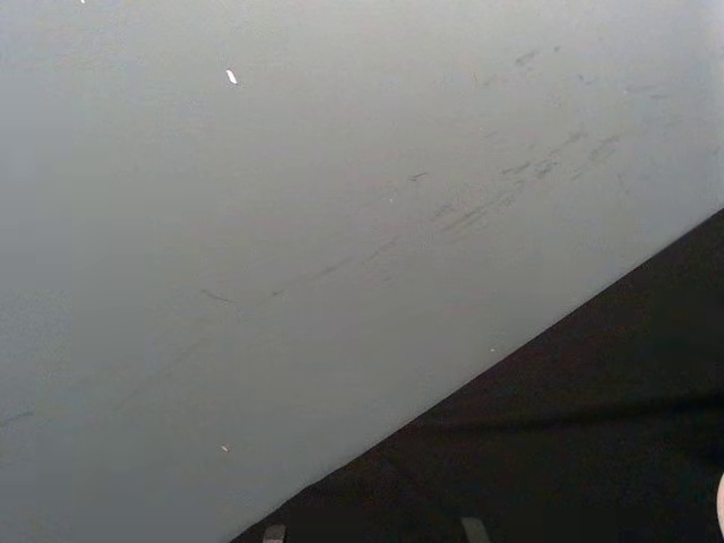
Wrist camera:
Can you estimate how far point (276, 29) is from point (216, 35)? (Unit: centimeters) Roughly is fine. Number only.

5

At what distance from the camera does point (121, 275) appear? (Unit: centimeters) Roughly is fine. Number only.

35

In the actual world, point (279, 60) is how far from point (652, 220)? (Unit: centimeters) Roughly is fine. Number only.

46

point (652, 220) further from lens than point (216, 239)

yes

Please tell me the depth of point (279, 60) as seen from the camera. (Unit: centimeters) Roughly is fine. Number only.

36

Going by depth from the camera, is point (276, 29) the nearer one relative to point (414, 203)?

yes

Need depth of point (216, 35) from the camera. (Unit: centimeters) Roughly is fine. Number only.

34

